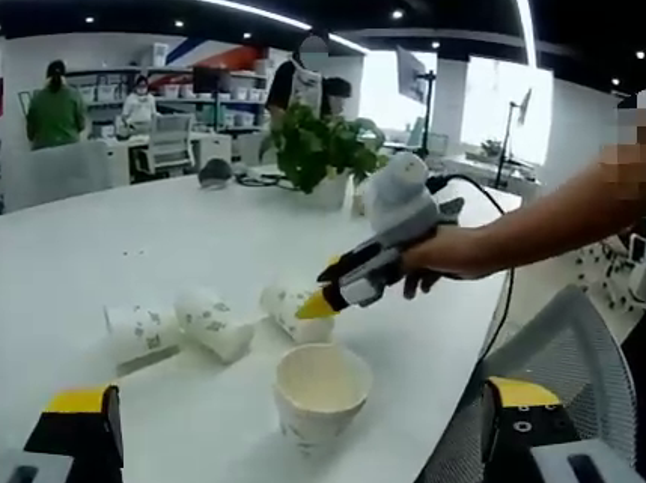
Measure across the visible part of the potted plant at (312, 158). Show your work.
Physical size ≈ 25.0 cm
Opposite edges: (290, 181), (350, 121)
Size in pixels = √((350 - 290)² + (181 - 121)²) = 85 px
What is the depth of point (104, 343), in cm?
34.0
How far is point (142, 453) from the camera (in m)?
0.216
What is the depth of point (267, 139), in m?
0.893
